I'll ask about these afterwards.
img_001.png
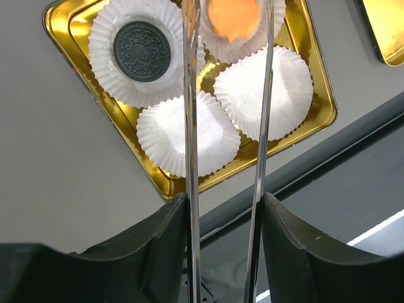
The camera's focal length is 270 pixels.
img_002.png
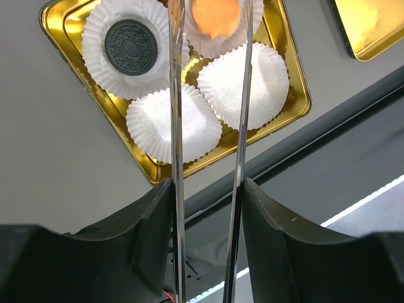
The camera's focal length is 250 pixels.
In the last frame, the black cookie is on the left.
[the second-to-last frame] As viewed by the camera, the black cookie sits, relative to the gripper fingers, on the left.
